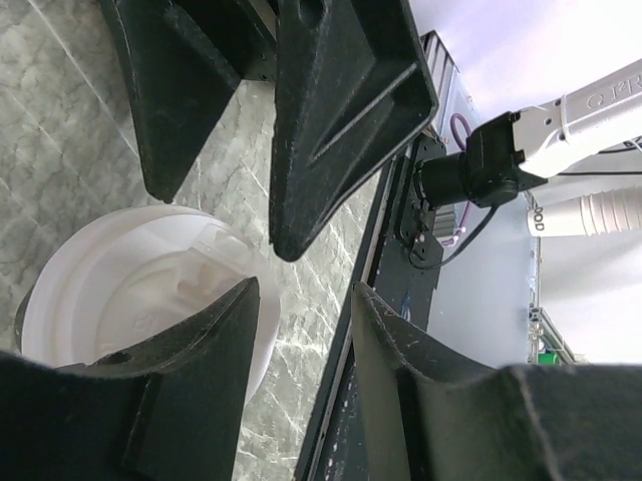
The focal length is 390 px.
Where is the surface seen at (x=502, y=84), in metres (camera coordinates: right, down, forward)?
(0.322, -0.280, 0.687)

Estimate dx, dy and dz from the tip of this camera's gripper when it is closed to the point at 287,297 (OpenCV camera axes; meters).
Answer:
(-0.022, 0.029, 0.188)

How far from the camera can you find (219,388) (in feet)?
0.311

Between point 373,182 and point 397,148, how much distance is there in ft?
1.030

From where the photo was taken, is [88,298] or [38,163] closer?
[88,298]

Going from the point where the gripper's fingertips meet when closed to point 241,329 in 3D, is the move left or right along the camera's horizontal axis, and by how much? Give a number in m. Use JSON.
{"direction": "left", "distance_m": 0.018}

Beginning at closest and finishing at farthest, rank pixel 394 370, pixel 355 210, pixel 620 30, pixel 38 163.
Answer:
pixel 394 370 < pixel 38 163 < pixel 355 210 < pixel 620 30

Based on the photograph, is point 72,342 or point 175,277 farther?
point 175,277

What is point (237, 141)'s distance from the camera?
32.0 centimetres

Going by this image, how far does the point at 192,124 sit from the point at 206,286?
8.9 cm

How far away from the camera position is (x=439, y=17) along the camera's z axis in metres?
0.620

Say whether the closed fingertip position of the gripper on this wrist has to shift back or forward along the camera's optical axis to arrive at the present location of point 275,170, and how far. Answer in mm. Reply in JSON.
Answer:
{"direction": "back", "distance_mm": 25}

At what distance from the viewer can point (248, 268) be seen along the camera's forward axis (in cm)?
16.1

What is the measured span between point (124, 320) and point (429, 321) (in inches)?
16.82

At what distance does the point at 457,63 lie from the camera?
67.8 cm

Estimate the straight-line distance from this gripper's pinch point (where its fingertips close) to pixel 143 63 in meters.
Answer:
0.119

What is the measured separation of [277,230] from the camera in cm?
13.2

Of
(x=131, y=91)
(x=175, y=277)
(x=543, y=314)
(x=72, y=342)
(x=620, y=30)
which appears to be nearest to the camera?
(x=72, y=342)

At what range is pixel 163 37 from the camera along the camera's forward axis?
0.171 m

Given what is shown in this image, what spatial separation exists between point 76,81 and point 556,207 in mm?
901

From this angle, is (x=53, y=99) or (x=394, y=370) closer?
(x=394, y=370)

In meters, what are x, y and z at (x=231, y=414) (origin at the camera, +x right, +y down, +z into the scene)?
(-0.024, 0.047, 0.108)

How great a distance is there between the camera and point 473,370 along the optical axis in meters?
0.069

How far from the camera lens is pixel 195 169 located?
288mm

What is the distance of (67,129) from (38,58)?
0.137ft

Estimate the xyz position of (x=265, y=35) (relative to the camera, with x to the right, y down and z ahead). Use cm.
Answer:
(-2.3, -8.9, 16.7)

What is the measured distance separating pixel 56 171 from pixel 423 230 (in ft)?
1.296
